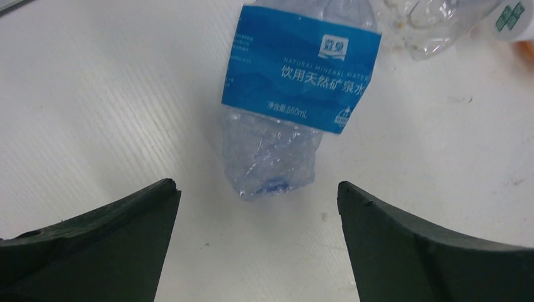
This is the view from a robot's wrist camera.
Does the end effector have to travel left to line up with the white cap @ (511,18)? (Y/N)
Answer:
N
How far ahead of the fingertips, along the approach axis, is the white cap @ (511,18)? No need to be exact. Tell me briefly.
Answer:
4 in more.
